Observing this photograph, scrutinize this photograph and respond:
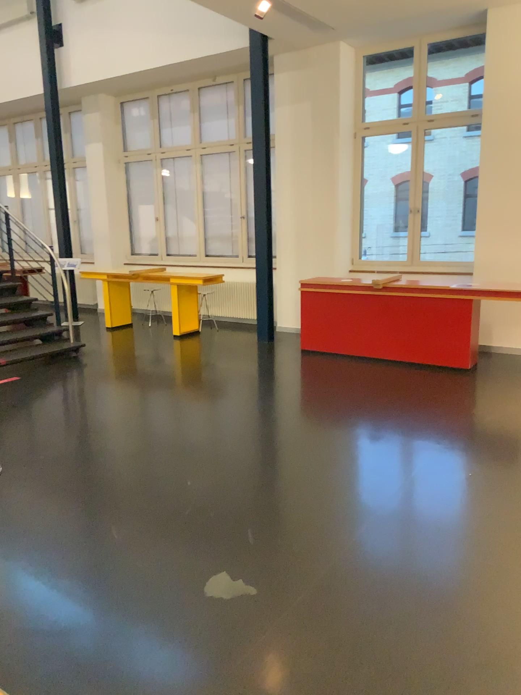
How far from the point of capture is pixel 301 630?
225cm

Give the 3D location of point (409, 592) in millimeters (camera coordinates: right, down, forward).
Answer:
(643, 1078, 2465)

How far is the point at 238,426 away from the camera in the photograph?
450cm

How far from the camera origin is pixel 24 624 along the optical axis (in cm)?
231

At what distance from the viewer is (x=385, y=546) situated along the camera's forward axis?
2.81m

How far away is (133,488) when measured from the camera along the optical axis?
3492 mm

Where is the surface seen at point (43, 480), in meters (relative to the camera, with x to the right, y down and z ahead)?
(-1.36, 0.88, 3.62)

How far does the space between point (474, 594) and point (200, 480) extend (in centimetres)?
173

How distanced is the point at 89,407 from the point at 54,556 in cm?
231

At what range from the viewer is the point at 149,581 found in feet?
8.47

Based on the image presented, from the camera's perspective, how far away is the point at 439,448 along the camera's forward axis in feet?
13.1

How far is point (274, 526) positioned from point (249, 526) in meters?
0.13

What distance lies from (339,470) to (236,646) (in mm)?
1661

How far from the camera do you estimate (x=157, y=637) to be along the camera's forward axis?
2227 mm

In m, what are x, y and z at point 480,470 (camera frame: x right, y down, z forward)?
(1.39, 0.82, 3.62)

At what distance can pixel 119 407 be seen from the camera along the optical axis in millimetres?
4996

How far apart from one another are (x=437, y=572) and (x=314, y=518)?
0.72 metres
